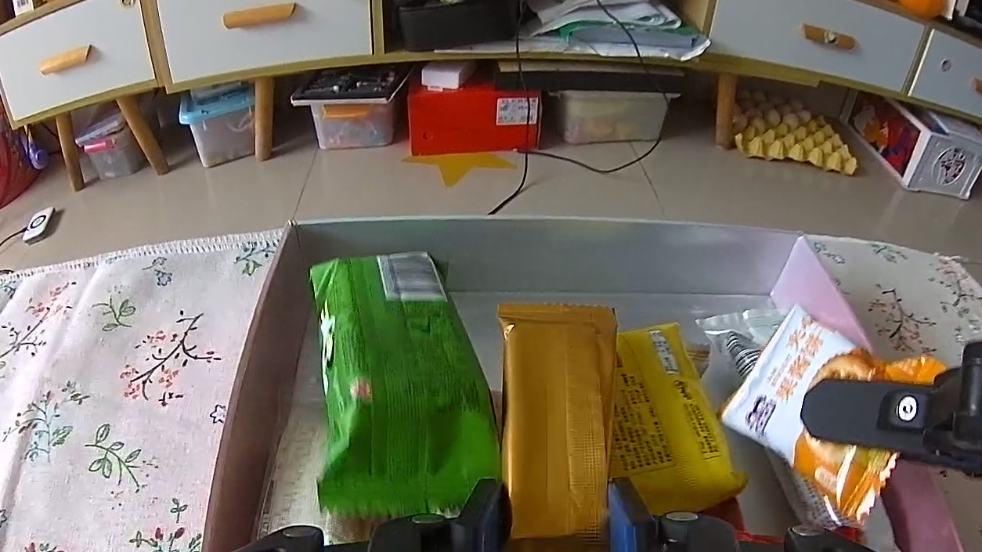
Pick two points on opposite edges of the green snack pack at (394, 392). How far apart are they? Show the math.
True span ≈ 4.8 cm
Edges: (324, 403), (485, 379)
Span in the image = √((485 - 324)² + (403 - 379)²) = 163 px
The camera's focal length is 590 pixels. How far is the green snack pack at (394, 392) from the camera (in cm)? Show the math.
Distance = focal length × true span / span in the image = 590 × 4.8 / 163 = 17.4 cm
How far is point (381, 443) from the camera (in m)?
0.149
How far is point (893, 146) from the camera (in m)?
1.133
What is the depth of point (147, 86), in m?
0.746
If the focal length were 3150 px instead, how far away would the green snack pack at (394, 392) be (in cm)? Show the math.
Distance = focal length × true span / span in the image = 3150 × 4.8 / 163 = 92.8 cm
